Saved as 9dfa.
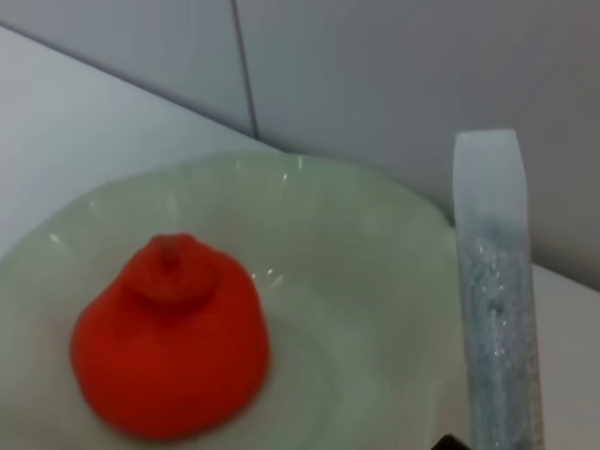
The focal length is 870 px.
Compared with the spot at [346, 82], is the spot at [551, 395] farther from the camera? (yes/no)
no

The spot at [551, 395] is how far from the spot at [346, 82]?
7.6 inches

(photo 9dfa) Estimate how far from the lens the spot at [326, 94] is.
19.0 inches

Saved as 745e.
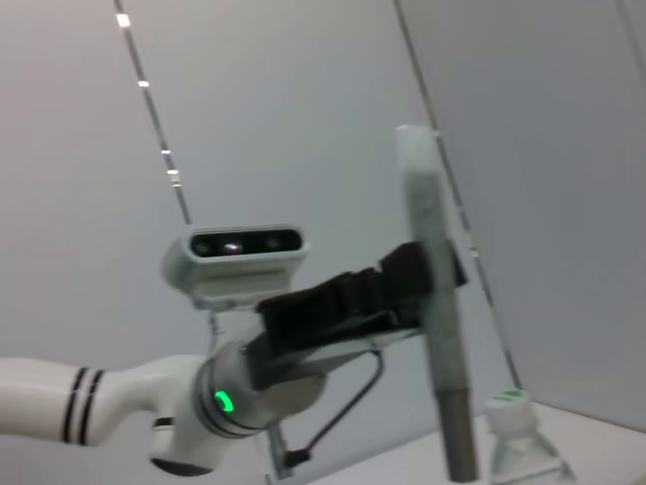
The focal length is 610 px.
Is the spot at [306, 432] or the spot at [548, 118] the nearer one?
the spot at [548, 118]

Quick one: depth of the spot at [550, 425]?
32.0 inches

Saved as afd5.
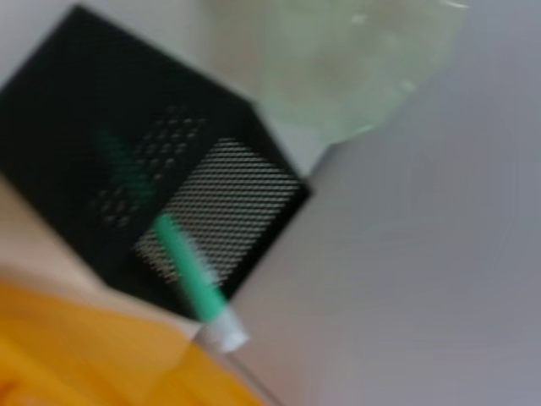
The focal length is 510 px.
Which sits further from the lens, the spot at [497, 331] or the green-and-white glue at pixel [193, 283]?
the spot at [497, 331]

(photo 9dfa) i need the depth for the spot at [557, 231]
16.7 inches

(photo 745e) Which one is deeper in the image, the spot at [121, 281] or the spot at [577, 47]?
the spot at [121, 281]

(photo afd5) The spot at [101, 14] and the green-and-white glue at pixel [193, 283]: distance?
4.9 inches

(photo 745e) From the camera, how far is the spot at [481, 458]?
30.2 inches

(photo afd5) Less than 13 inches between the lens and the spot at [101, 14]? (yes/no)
yes

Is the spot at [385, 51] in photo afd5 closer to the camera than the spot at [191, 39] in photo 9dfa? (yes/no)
yes

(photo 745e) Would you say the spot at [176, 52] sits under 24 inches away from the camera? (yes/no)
no

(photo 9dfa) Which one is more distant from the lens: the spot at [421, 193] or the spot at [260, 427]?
the spot at [421, 193]

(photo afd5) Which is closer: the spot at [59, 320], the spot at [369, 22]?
the spot at [59, 320]

